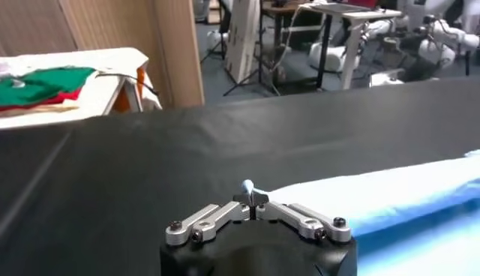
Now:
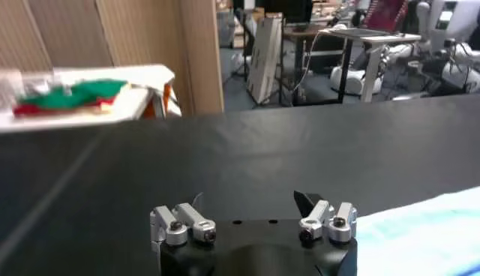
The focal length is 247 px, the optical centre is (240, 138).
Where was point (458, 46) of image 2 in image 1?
[437, 22]
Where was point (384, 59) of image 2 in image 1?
[363, 36]
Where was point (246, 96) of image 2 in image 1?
[224, 76]
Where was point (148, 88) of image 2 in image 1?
[119, 75]
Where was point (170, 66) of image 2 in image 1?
[142, 48]
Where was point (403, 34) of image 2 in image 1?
[383, 10]
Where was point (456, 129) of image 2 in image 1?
[449, 116]
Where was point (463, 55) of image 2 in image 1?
[441, 32]
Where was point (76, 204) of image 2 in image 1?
[39, 230]
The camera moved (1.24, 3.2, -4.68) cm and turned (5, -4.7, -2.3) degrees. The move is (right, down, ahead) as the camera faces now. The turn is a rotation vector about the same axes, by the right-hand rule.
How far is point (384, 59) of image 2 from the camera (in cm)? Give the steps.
Match in image 1: (363, 36)
Lens distortion: small
With the camera's turn undone = (363, 36) rotated by (-5, 4.7, 2.3) degrees = (389, 62)
Parallax in x = 389 - 384 = 5 px, too small to triangulate
Depth by eye ≈ 187.1 cm
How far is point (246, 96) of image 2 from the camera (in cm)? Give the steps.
Match in image 1: (224, 76)
Lens distortion: small
With the camera's turn undone = (224, 76) rotated by (-5, 4.7, 2.3) degrees = (246, 98)
Parallax in y = 98 - 96 = 2 px, too small to triangulate
Depth by eye ≈ 305.0 cm
